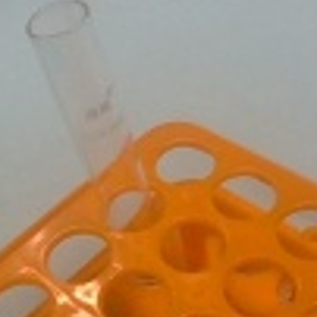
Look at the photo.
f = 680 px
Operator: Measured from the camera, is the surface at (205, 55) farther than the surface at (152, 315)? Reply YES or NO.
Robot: YES
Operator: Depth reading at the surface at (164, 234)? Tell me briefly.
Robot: 7.5 inches.
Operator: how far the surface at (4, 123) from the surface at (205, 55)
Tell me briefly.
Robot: It's about 3.9 inches.
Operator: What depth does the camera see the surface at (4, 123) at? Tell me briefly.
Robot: Somewhere near 12.2 inches.
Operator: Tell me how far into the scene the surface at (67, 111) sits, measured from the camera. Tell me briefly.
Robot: It's about 6.5 inches away.
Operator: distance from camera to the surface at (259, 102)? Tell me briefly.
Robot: Its depth is about 11.8 inches.
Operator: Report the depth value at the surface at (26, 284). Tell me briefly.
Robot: Close to 7.4 inches.
